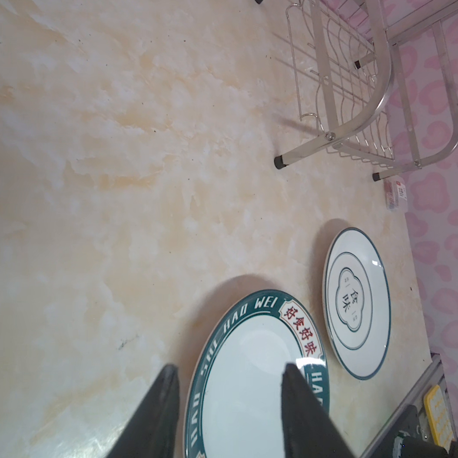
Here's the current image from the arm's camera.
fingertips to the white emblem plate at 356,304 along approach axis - 285 millimetres
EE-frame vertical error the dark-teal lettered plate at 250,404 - 204 millimetres down
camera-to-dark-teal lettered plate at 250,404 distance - 294 millimetres
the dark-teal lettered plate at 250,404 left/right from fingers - 25 millimetres to the right
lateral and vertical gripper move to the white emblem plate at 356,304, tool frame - 205 millimetres to the right, 234 millimetres down
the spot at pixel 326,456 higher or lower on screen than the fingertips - lower
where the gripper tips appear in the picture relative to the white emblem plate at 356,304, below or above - below
